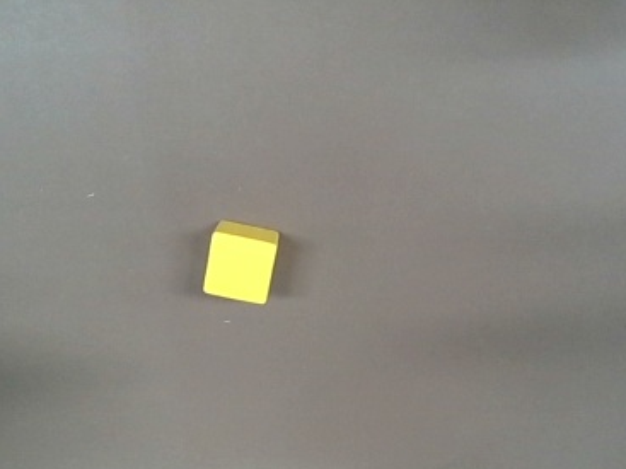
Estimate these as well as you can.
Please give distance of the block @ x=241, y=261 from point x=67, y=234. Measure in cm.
About 15.5 centimetres, straight-line.
